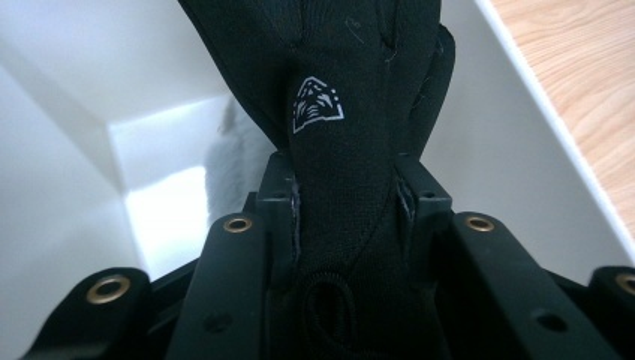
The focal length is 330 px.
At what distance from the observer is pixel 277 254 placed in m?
0.09

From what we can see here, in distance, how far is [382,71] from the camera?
0.10 metres

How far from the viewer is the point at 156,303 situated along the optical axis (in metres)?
0.07

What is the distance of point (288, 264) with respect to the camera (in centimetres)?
8.5

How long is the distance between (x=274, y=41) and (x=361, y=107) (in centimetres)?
3.4

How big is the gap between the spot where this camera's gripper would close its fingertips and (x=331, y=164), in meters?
0.02

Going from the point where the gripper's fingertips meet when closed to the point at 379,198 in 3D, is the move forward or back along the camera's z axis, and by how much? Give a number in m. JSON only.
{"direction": "back", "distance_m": 0.022}

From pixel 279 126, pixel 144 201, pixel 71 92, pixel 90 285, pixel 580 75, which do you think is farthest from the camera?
pixel 580 75

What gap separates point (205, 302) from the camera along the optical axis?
2.15 inches

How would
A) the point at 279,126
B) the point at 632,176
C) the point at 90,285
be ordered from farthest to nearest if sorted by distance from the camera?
the point at 632,176 > the point at 279,126 > the point at 90,285

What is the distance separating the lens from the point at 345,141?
0.303 feet

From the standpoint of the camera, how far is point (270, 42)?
10.0cm

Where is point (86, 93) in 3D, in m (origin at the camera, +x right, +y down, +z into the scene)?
(-0.157, -0.059, 0.219)

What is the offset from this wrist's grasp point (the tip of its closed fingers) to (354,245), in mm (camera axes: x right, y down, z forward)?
(0, 15, -26)

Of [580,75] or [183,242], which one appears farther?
[580,75]

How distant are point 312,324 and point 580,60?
39.8 centimetres

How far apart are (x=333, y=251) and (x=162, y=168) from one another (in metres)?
0.20

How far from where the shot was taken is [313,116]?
3.76 inches

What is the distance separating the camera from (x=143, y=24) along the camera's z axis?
19.4 centimetres

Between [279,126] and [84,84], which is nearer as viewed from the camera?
[279,126]

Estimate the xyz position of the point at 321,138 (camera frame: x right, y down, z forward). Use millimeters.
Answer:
(1, -12, 94)

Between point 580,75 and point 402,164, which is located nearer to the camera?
point 402,164

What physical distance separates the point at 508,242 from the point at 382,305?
34mm

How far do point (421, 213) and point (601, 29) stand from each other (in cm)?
41.6

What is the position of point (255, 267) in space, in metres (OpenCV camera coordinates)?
(-0.012, 0.017, 0.063)

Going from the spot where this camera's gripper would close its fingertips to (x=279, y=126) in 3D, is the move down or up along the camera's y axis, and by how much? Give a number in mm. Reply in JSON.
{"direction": "up", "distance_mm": 21}

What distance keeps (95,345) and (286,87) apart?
0.08 metres
